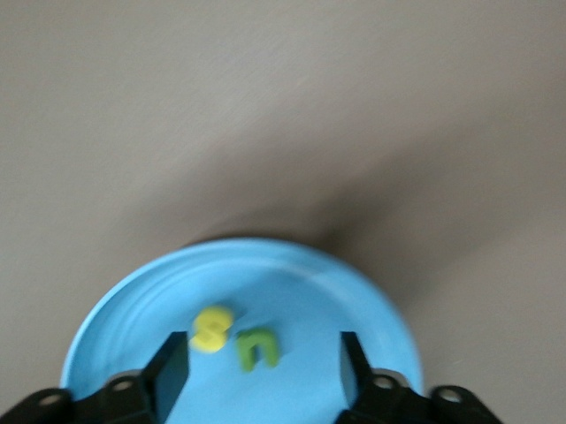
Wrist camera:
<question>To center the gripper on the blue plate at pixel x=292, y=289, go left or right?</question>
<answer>right</answer>
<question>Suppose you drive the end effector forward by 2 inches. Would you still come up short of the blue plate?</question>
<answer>nope</answer>
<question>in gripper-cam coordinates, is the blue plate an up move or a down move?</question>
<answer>up</answer>
